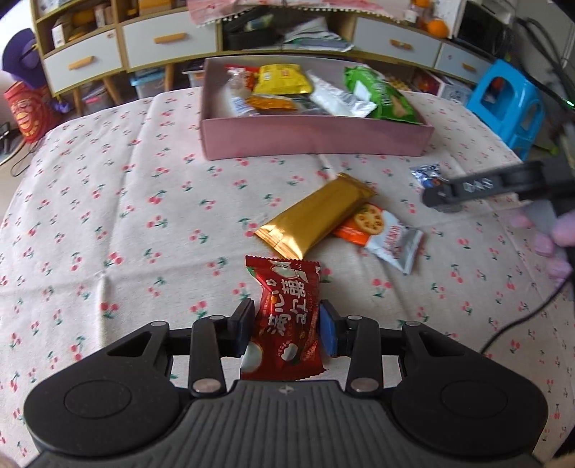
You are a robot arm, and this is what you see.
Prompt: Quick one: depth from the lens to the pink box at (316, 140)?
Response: About 24.6 cm

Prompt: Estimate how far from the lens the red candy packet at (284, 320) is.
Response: About 13.2 cm

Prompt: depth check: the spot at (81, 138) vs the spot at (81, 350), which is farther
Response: The spot at (81, 138)

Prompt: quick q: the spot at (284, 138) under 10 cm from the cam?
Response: No

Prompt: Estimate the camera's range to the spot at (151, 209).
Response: About 20.6 cm

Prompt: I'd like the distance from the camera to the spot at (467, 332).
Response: About 16.5 cm

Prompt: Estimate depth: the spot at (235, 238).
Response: About 19.6 cm

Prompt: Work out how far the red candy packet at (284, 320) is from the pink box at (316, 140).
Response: About 18.3 cm

